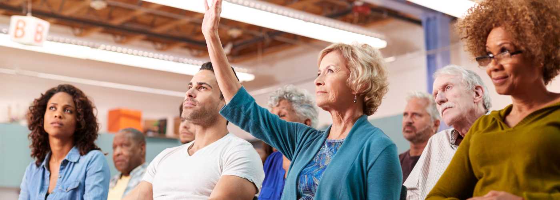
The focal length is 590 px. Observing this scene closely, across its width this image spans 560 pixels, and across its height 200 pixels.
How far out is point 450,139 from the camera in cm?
221

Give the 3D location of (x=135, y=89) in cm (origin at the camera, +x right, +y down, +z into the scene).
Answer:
(-229, -17, 934)

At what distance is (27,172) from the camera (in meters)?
3.05

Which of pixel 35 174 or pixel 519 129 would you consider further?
pixel 35 174

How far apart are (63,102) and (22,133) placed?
13.8 ft

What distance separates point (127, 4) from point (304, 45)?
8.97 ft

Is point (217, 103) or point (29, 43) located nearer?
point (217, 103)

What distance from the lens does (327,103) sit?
1861mm

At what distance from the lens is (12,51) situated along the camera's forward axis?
835 cm

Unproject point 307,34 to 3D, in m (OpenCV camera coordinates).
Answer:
(0.25, -0.61, 5.54)

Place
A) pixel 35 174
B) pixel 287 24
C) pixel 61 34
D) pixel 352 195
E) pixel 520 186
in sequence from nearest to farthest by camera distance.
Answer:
1. pixel 520 186
2. pixel 352 195
3. pixel 35 174
4. pixel 287 24
5. pixel 61 34

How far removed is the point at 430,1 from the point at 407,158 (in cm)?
180

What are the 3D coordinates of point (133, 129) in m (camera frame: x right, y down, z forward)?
(-1.15, 0.23, 4.64)

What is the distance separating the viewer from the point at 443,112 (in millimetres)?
2291

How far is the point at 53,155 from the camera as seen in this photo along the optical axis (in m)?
3.02

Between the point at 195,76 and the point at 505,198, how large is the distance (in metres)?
1.54

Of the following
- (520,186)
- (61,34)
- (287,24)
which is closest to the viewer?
(520,186)

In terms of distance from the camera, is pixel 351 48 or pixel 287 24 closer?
pixel 351 48

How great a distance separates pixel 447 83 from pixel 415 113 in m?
0.98

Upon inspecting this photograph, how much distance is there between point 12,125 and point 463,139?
21.0ft

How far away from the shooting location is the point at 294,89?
3137 millimetres

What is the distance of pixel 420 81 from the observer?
7516 millimetres

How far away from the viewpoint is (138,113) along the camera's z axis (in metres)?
7.61
